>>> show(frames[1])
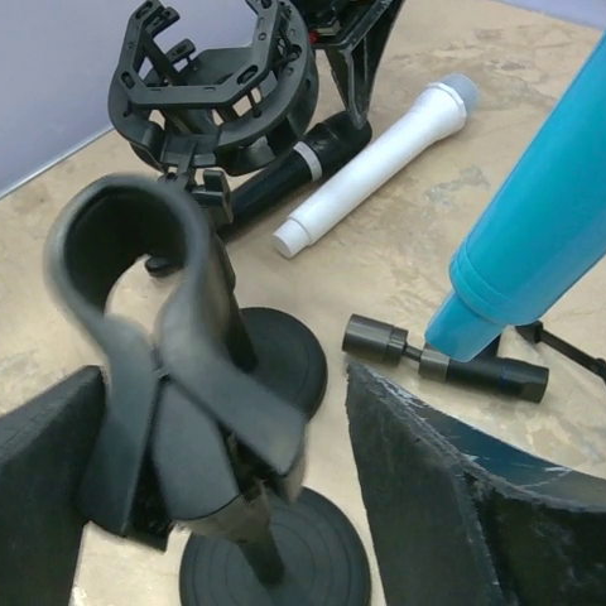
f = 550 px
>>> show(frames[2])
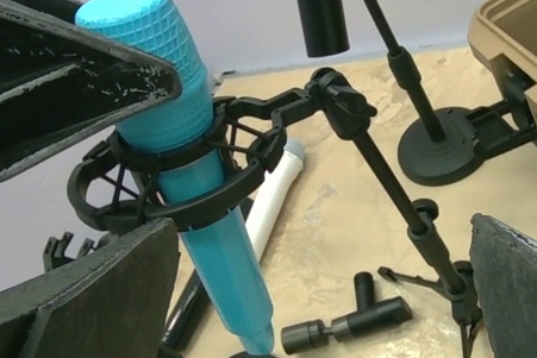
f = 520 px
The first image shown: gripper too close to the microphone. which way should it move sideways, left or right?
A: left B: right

A

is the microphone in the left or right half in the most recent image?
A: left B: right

A

